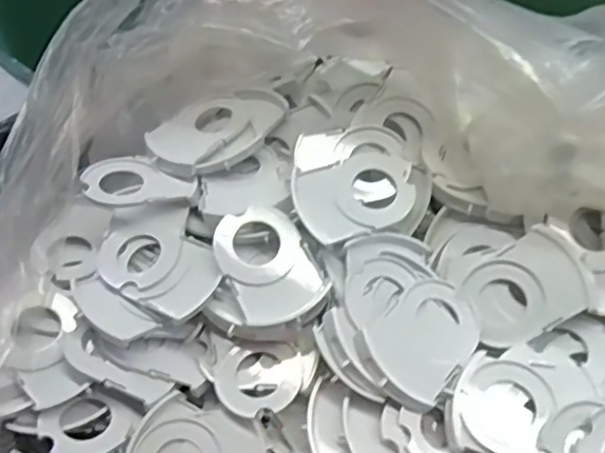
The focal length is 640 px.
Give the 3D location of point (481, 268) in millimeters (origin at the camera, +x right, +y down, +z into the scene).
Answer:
(112, 26, 401)

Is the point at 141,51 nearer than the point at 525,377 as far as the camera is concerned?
No

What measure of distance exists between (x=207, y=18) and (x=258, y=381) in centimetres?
23.5

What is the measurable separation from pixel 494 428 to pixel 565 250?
0.494ft

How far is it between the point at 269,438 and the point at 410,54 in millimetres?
271

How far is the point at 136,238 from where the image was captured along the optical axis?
1.406 feet

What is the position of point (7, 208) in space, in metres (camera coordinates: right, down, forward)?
(-0.197, -0.012, 0.427)

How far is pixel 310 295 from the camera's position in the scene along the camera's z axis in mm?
392

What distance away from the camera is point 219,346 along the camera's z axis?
16.01 inches

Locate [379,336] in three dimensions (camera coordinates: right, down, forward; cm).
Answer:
(4.6, 6.5, 37.5)

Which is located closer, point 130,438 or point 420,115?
point 130,438

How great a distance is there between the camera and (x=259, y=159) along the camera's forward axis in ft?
1.49

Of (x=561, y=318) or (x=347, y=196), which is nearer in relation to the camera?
(x=561, y=318)

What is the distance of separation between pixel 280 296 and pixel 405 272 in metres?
0.08

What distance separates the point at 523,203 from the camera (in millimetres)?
416

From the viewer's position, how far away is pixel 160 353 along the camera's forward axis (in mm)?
406

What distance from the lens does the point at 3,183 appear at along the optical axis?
421 mm

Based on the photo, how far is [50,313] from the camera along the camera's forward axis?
42.2 centimetres

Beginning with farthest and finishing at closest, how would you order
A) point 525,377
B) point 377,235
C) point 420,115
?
1. point 420,115
2. point 377,235
3. point 525,377

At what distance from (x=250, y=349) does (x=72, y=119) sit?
0.711 ft

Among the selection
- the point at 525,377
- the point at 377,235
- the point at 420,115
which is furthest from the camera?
the point at 420,115

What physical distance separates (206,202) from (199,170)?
25 mm

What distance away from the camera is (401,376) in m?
0.37
